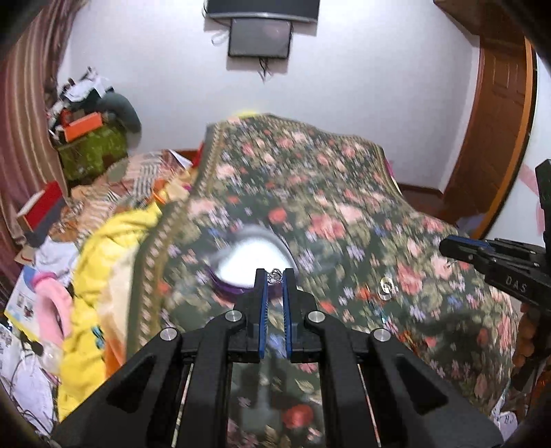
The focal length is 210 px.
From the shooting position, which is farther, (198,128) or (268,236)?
(198,128)

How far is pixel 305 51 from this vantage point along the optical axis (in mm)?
1079

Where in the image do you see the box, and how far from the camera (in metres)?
(255, 258), 0.250 metres

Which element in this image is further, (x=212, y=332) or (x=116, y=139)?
(x=116, y=139)

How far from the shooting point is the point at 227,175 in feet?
1.76

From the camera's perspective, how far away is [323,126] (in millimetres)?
1453

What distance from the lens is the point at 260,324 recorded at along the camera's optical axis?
0.244 ft

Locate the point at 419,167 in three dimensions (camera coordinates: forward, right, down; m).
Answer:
(1.715, 1.432, -0.542)

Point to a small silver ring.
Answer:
(275,275)

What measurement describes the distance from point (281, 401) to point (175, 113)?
5.391ft

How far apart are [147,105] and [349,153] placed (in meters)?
1.43

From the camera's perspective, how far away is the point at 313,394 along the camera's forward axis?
14.6 centimetres

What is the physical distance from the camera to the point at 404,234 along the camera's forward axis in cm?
32.4

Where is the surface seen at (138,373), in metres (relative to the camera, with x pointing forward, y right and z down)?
(0.041, -0.041, 0.045)

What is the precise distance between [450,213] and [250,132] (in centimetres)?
215.1

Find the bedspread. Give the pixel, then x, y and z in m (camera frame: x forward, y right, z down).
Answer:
(344, 206), at (0.375, 0.125, -0.028)

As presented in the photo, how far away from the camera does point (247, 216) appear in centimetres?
33.3

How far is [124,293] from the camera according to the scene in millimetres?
227

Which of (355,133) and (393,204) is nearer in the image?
(393,204)

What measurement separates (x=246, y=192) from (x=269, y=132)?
330 mm
